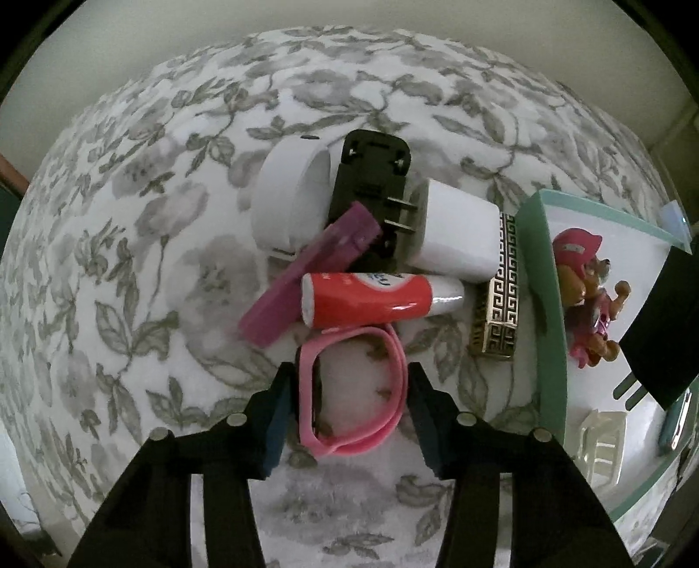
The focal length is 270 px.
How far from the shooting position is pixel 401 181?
118mm

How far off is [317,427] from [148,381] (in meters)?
0.104

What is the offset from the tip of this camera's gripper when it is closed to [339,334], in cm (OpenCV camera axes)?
(-0.4, -2.0, -1.7)

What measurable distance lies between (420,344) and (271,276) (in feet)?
0.264

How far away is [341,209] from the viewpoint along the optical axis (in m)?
0.117

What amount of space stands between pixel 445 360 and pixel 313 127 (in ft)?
0.544

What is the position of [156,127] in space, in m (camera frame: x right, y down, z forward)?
(-0.190, -0.171, 0.172)

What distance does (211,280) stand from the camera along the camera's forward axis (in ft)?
0.434

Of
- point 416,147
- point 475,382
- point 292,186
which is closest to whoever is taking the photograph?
point 292,186

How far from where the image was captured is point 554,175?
144 millimetres

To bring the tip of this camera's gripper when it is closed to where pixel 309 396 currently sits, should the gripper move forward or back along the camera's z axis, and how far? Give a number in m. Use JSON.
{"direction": "back", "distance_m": 0.028}

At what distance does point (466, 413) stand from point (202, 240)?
0.515ft

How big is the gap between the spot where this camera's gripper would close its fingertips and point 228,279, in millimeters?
78

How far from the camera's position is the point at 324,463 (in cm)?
11.1

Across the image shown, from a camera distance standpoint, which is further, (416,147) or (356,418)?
(416,147)

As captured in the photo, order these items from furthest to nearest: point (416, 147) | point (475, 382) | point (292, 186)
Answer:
point (416, 147), point (475, 382), point (292, 186)

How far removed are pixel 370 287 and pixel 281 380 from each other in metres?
0.050

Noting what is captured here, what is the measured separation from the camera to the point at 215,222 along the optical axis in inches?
5.54

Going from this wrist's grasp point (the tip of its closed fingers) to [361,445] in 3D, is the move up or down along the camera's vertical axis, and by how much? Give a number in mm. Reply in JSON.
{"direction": "down", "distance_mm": 29}

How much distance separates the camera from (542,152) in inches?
5.88

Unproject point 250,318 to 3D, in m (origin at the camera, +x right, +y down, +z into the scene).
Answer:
(-0.044, 0.008, 0.115)

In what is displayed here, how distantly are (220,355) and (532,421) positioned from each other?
0.171m

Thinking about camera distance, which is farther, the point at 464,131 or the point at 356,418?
the point at 464,131

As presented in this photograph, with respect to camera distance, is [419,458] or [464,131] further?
[464,131]

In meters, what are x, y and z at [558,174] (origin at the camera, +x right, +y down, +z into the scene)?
(0.163, -0.097, 0.144)

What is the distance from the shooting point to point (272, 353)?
0.405ft

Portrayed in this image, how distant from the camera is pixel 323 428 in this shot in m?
0.115
